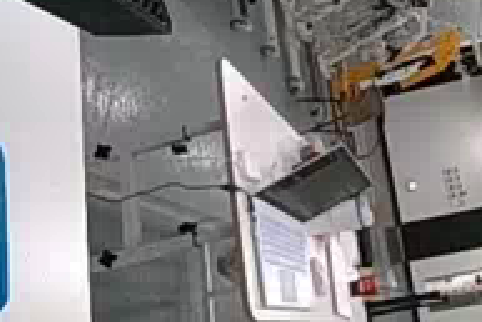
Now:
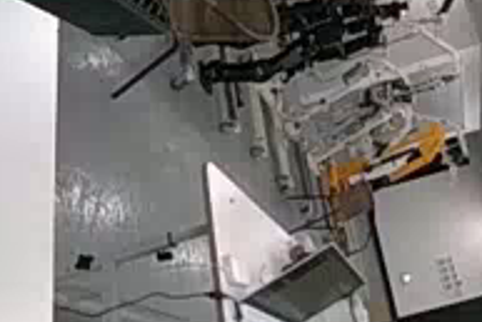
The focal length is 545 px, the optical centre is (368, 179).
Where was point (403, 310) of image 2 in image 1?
[406, 216]
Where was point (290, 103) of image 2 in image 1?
[303, 2]
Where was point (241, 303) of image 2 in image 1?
[253, 196]
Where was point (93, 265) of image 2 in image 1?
[111, 155]
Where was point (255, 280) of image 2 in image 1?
[267, 176]
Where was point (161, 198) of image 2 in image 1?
[172, 94]
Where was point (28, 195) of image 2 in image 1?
[57, 81]
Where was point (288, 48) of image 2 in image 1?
out of view
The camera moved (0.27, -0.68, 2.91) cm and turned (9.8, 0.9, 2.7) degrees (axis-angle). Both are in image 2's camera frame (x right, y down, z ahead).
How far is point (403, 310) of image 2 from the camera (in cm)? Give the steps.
Match in image 1: (406, 216)
Lens distortion: small
Without the rotation = (406, 216) rotated by (-9.8, -0.9, -2.7) degrees = (402, 310)
Shift in x = 402 - 403 = -1 px, too small to triangulate
Depth by eye ~ 829.8 cm
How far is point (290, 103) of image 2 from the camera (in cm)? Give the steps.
Match in image 1: (303, 2)
Lens distortion: small
Without the rotation = (303, 2) rotated by (-9.8, -0.9, -2.7) degrees = (291, 104)
Shift in x = 291 - 290 = 1 px, too small to triangulate
Depth by eye ~ 530.9 cm
